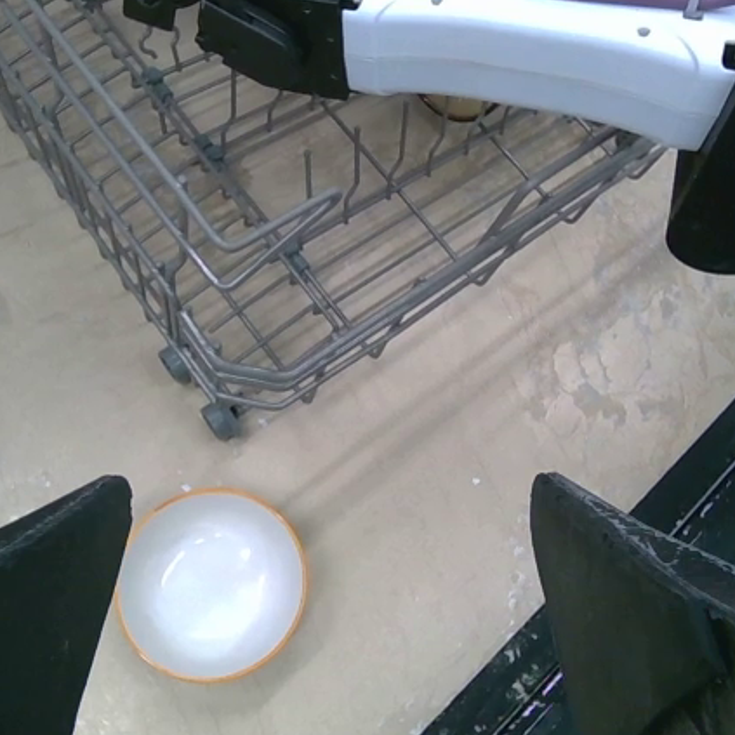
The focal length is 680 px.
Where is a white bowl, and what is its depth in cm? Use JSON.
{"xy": [212, 577], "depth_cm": 44.0}
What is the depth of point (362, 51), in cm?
32.0
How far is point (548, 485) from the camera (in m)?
0.136
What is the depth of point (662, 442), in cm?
55.4
